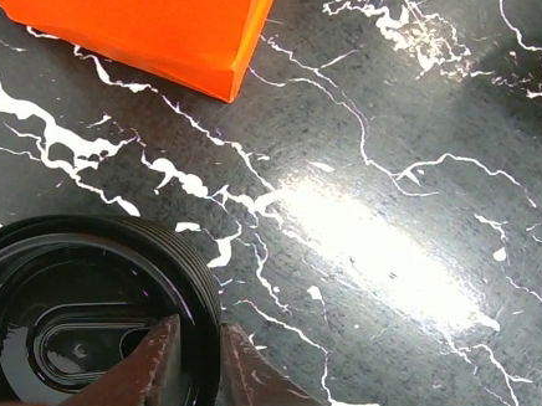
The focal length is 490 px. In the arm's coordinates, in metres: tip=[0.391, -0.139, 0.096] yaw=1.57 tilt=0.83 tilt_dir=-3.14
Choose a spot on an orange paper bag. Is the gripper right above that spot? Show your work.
Orange paper bag: pixel (184, 24)
Where the gripper would land: (203, 333)
Offset right in the picture ≈ -0.007 m
Offset up in the picture ≈ 0.095 m
Picture right, in the arm's axes = (cos(yaw), sin(yaw)) = (cos(1.57), sin(1.57)) = (0.001, 1.000)
Picture up, in the arm's axes = (-sin(yaw), cos(yaw)) = (-1.000, 0.001)
Move = offset right · picture right + offset up · picture up = -0.007 · (0.001, 1.000) + 0.095 · (-1.000, 0.001) = (-0.095, -0.007) m
Target = tip + move = (0.391, -0.139) + (-0.095, -0.007) = (0.296, -0.146) m
Distance to move = √((-0.095)² + (-0.007)²) = 0.095 m
Lined up (within 0.02 m)? 0.095 ≥ 0.02, so no
